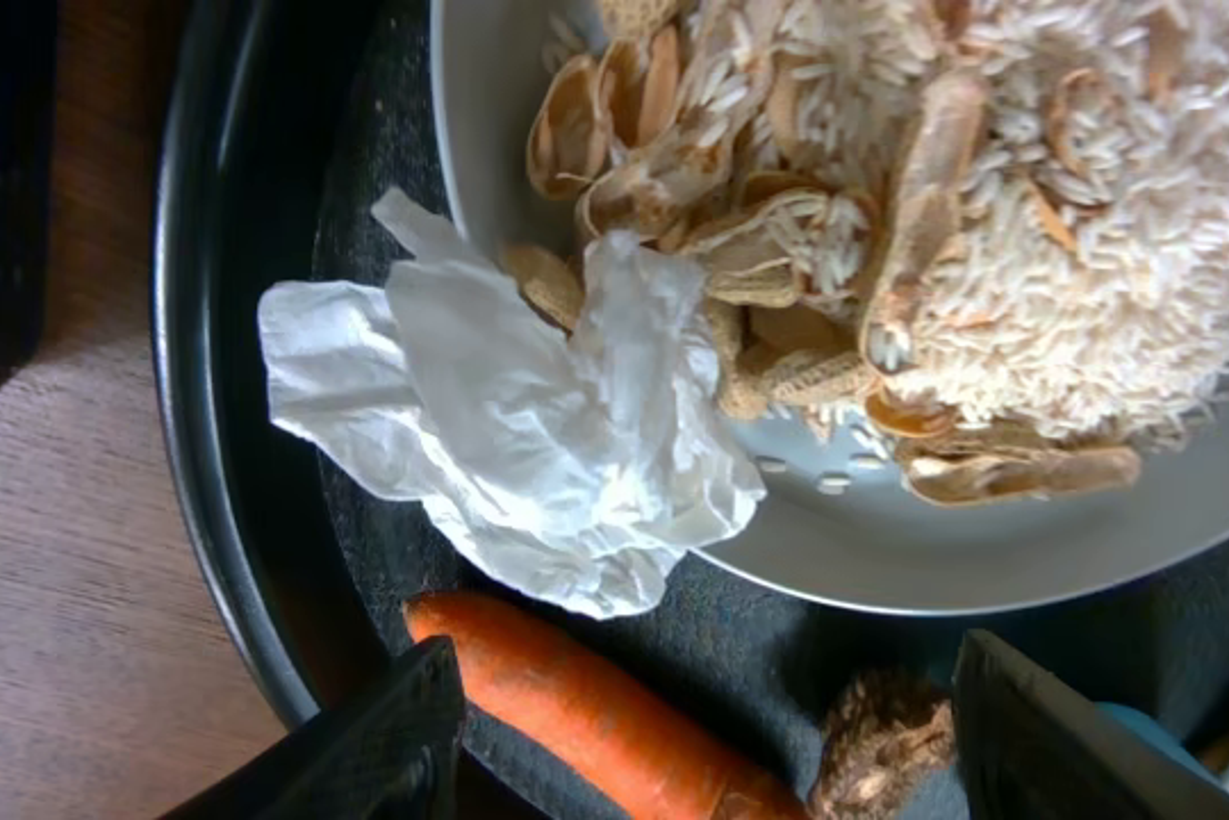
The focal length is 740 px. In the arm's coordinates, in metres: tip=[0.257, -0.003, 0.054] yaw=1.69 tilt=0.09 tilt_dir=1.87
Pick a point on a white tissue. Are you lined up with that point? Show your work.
White tissue: at (563, 454)
Spot straight below the gripper: (694, 555)
Gap right in the picture ≈ -0.017 m
Gap up in the picture ≈ 0.026 m
Picture right, in the arm's axes = (cos(yaw), sin(yaw)) = (cos(1.69), sin(1.69)) = (-0.119, 0.993)
Picture up, in the arm's axes = (-sin(yaw), cos(yaw)) = (-0.993, -0.119)
Move = gap right × picture right + gap up × picture up = -0.017 × (-0.119, 0.993) + 0.026 × (-0.993, -0.119) = (-0.024, -0.020) m
Target = tip + move = (0.257, -0.003) + (-0.024, -0.020) = (0.233, -0.023) m
Distance to move = √((-0.024)² + (-0.020)²) = 0.031 m
Lined up (within 0.02 m)? 0.031 ≥ 0.02, so no
